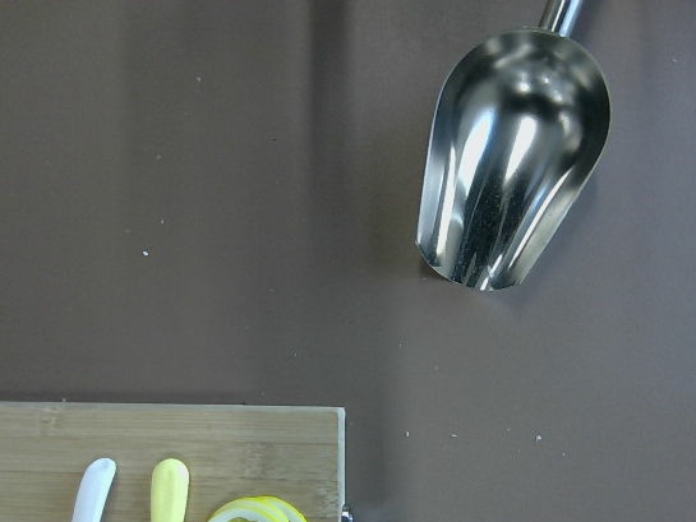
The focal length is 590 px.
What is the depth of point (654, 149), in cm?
36.1
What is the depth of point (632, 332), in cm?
36.0
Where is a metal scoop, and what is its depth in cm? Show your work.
Pixel: (520, 126)
Opposite edges: (433, 123), (597, 160)
Size in the image = √((597 − 433)² + (160 − 123)²) = 168 px
True size ≈ 9.4 cm
Distance = focal length × true size ÷ size in the image = 590 × 9.4 ÷ 168 = 33.0 cm
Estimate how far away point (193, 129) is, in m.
0.385
